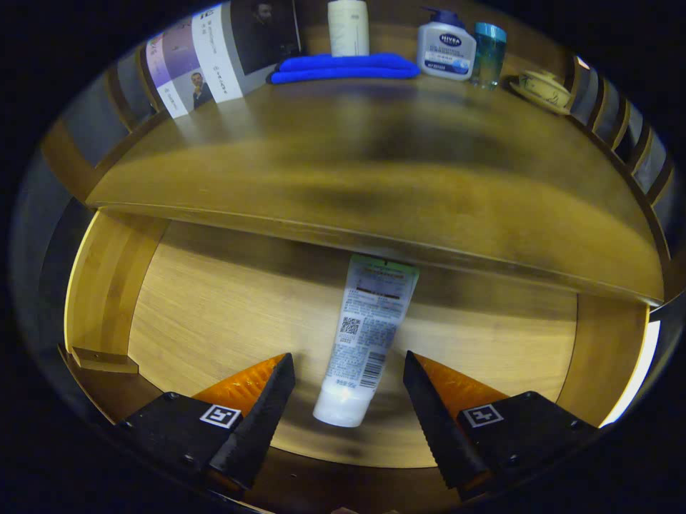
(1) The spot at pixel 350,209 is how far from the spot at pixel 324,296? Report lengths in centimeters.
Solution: 11.5 cm.
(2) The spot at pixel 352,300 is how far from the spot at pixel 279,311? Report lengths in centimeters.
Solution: 6.3 cm.
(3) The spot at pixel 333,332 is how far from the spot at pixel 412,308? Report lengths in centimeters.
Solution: 6.4 cm.
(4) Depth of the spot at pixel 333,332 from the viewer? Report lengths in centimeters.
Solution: 16.5 cm.
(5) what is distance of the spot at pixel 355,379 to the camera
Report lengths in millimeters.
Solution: 130 mm.
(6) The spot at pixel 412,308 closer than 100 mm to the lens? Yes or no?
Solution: No.
